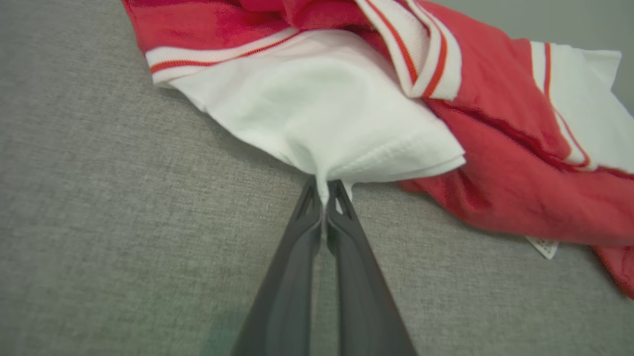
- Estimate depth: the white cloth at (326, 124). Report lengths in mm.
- Around 91 mm.
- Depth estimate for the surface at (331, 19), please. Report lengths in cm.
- It's roughly 10.9 cm from the lens.
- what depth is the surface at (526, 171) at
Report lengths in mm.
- The depth is 91 mm.
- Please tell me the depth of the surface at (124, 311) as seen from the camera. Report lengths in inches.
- 2.9 in.
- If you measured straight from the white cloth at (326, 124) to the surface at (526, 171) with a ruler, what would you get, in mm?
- ~80 mm
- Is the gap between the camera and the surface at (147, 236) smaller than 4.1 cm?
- no
